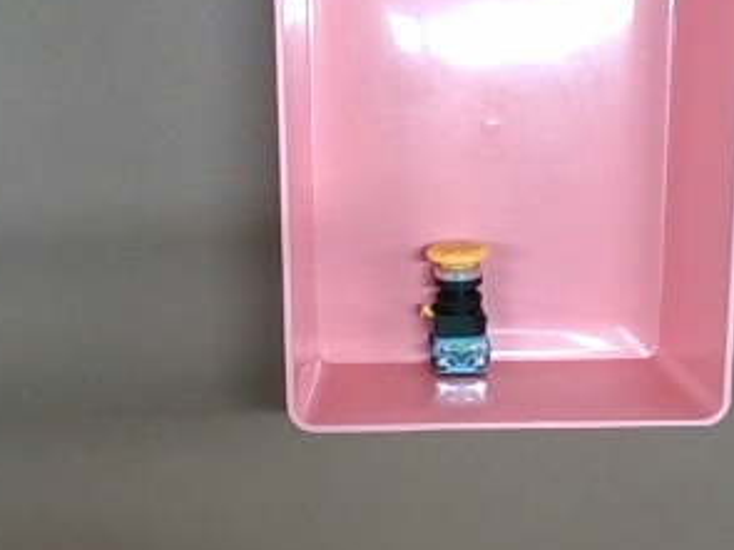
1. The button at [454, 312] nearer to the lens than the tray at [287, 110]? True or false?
false
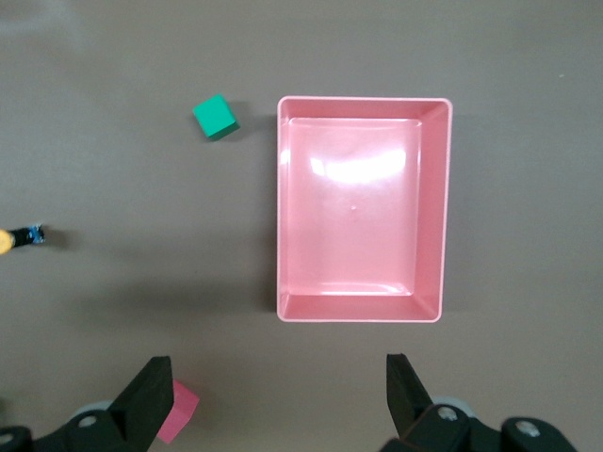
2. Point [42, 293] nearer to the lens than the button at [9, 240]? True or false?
false
